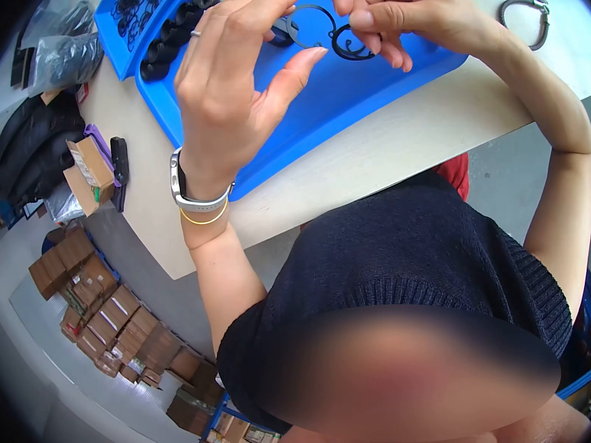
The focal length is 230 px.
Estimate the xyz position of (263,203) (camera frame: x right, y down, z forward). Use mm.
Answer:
(-48, -27, 336)

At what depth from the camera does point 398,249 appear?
7.78 inches

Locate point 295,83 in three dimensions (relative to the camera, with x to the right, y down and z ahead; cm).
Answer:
(-0.1, -8.6, 12.2)

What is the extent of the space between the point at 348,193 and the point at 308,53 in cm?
19.4

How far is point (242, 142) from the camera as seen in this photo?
131 mm

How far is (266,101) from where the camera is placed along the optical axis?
125 mm

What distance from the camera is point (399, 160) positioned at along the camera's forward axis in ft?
0.775

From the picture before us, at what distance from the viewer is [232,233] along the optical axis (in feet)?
1.112

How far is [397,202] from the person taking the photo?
23.2 cm

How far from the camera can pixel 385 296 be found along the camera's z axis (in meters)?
0.165

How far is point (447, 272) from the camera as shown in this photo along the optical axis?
0.157 m

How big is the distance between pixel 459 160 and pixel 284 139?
0.336m

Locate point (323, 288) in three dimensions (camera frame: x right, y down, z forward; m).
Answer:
(0.026, 0.064, 0.211)

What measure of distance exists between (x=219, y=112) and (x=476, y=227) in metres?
0.237

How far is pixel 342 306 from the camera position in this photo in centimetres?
18.2

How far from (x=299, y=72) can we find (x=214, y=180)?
9.9cm
